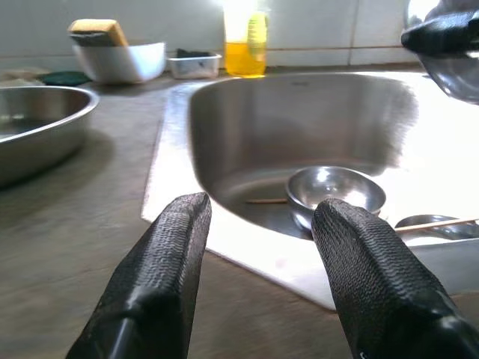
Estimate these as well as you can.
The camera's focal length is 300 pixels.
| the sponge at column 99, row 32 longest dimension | 74 mm |
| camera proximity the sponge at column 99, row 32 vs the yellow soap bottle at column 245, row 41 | the sponge |
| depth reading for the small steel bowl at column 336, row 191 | 483 mm |
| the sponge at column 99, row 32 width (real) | 33 mm |
